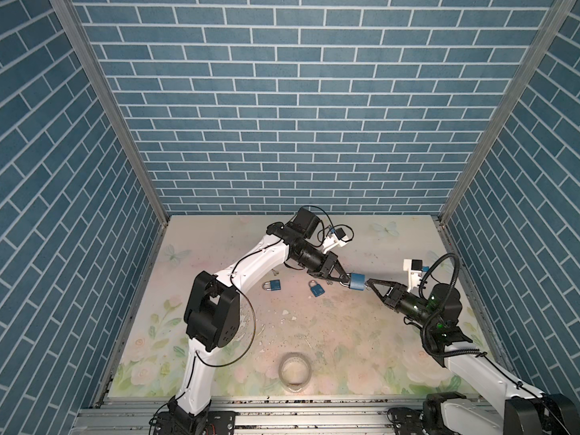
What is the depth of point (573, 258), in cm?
69.8
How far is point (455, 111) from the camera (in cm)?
92.8
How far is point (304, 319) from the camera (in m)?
0.945
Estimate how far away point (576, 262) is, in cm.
69.1
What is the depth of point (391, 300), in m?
0.723
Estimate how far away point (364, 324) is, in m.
0.940
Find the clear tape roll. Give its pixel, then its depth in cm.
(295, 370), 84.8 cm
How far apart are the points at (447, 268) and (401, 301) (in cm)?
46.3
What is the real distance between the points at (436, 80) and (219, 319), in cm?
88.9
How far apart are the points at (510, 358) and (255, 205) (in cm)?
103.0
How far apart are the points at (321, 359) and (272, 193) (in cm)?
64.6
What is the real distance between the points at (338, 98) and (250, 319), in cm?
74.2
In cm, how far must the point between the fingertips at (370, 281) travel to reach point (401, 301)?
10.5
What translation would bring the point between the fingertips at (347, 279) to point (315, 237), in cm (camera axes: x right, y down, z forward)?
-8.9, -11.5, -1.4
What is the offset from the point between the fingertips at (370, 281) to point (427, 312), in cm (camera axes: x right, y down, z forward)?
10.8, 6.3, -11.0
